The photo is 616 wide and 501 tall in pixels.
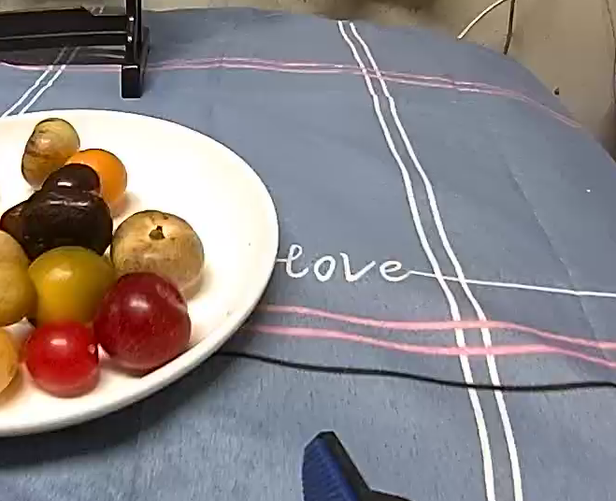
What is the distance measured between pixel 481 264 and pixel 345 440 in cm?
14.5

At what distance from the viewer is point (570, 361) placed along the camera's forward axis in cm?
26.6

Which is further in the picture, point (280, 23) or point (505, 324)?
point (280, 23)

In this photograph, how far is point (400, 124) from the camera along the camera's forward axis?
44.9 cm

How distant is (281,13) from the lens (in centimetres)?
67.0

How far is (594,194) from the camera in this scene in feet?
1.372

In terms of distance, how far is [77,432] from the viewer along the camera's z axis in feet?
0.662

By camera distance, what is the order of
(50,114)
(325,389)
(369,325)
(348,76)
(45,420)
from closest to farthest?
(45,420) → (325,389) → (369,325) → (50,114) → (348,76)

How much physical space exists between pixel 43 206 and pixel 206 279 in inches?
3.36

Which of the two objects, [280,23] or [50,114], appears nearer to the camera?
[50,114]

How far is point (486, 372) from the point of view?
25.7 cm

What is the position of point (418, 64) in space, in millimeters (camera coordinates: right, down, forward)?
(121, -187, 564)

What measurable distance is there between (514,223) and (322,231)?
5.17 inches

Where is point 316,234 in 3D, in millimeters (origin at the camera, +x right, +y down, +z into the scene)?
(5, -9, 326)

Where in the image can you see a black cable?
(493,389)

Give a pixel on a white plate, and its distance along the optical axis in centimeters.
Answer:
(241,207), 30.0 centimeters

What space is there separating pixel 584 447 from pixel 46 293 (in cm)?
24.6

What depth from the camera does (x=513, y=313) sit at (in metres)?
0.289

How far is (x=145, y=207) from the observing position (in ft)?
1.052
